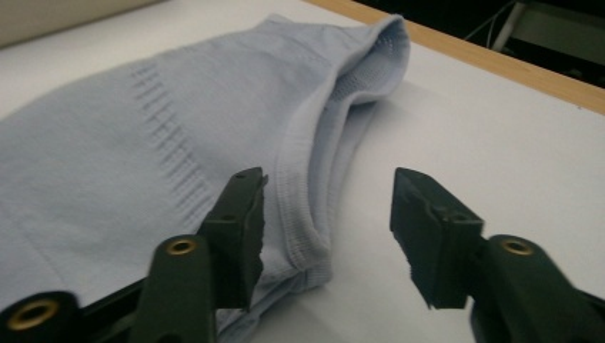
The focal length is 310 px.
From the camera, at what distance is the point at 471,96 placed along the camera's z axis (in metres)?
0.265

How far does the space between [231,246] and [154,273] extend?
17 mm

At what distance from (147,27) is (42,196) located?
0.258m

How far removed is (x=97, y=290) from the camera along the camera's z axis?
114 millimetres

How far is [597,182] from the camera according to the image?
0.205 metres

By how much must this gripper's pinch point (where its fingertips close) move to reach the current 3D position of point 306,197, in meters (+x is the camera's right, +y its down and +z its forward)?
(-0.007, 0.003, 0.005)

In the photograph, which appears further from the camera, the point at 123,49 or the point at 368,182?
the point at 123,49

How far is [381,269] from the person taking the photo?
15.7 centimetres

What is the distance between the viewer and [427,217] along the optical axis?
0.081m

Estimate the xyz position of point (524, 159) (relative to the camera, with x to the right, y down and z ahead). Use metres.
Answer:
(0.156, -0.008, 0.216)

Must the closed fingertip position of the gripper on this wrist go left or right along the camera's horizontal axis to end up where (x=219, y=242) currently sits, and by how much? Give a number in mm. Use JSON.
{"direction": "left", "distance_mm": 28}

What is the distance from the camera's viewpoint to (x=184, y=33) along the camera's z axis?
1.031 feet

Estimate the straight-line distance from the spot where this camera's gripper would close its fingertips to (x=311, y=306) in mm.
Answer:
64

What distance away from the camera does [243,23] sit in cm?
33.6

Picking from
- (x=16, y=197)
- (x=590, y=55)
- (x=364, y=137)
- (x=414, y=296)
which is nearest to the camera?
(x=16, y=197)

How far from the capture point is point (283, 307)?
0.141 m

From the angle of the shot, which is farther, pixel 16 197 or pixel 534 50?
pixel 534 50

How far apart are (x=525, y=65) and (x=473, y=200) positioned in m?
0.256

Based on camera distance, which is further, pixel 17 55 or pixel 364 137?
pixel 17 55

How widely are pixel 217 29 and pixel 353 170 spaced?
22.9 centimetres

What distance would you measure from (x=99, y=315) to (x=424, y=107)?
0.812 feet

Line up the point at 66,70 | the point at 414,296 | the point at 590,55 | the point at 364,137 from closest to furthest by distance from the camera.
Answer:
the point at 414,296
the point at 364,137
the point at 66,70
the point at 590,55

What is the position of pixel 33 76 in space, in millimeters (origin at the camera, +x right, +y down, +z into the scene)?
(-219, -78, 252)

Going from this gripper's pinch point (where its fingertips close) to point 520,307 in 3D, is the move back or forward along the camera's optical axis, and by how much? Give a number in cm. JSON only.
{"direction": "back", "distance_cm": 5.9}

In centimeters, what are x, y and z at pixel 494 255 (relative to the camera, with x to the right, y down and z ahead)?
(4.1, 1.8, 6.6)

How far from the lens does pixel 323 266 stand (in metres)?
0.140

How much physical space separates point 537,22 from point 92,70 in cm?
161.9
